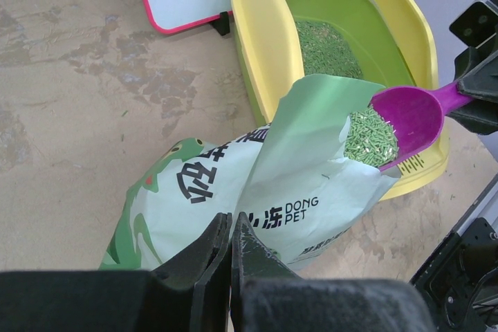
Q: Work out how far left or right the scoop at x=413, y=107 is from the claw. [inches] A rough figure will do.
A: Right 6 in.
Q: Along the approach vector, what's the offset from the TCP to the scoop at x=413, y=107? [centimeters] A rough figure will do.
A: 12 cm.
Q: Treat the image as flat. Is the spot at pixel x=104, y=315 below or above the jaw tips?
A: Below.
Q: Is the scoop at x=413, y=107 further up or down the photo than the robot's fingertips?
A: Up.
